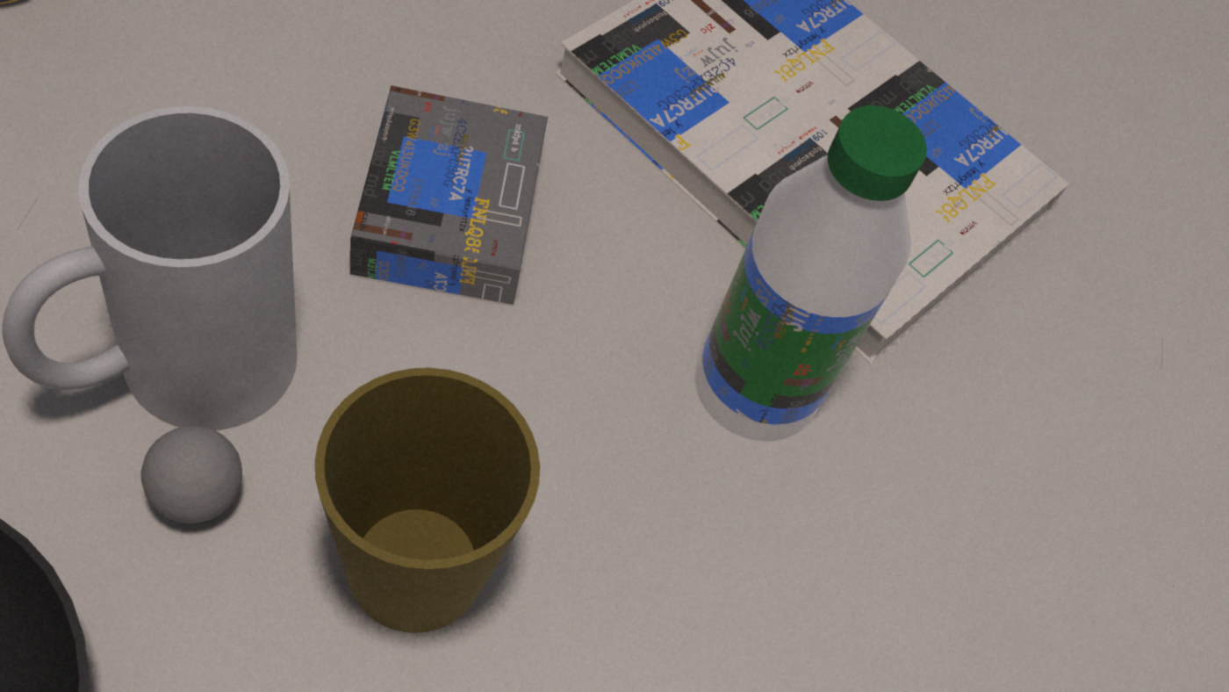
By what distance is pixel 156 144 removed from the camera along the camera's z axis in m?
0.480

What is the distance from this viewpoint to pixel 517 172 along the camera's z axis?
23.25 inches

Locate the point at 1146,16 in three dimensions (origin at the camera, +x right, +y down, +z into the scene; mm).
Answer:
(292, -181, 757)

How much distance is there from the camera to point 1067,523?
578 millimetres

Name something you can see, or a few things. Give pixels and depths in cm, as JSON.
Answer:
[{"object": "ball", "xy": [191, 474], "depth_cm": 48.7}, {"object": "book", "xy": [783, 111], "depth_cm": 64.4}]

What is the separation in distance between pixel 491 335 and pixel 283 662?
0.525ft

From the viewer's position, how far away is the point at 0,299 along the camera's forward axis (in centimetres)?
54.8

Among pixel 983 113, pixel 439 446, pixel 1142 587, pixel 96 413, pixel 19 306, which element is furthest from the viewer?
pixel 983 113

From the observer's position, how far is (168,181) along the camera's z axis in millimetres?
500

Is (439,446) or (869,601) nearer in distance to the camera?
(439,446)

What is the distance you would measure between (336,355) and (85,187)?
13.8 centimetres

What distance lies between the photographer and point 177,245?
532 mm

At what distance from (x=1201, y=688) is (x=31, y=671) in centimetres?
43.8

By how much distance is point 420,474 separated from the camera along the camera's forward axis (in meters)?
0.509

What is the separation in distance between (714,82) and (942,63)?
0.139m

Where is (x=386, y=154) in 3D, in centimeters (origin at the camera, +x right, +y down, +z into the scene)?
(-9.6, -8.1, 58.3)

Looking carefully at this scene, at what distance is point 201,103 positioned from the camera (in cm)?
61.6

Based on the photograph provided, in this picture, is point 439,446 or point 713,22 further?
point 713,22
